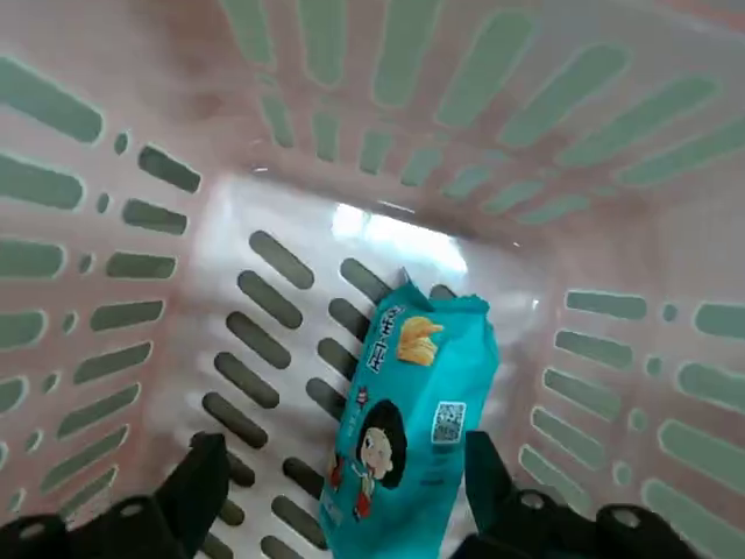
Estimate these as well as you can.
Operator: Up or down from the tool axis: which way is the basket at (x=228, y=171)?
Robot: up
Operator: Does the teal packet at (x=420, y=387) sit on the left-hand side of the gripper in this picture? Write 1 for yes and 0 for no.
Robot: 0
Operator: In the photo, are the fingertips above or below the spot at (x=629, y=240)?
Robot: below
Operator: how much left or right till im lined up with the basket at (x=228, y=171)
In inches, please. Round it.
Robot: left 2 in
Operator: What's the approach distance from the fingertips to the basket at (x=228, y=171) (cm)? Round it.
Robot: 4 cm
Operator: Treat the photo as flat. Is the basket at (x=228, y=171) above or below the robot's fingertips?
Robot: above
